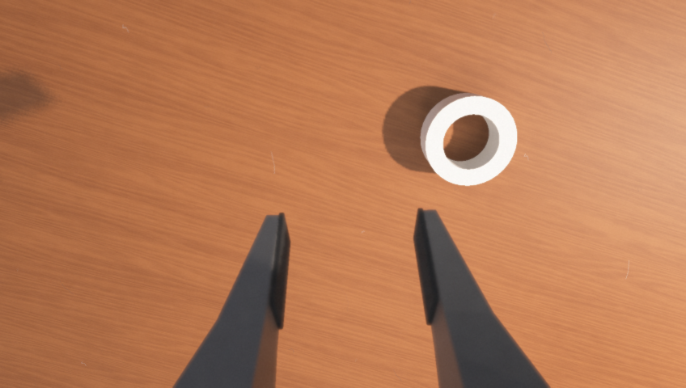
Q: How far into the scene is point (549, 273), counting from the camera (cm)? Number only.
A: 28
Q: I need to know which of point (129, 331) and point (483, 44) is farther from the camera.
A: point (129, 331)
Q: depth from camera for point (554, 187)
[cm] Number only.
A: 26
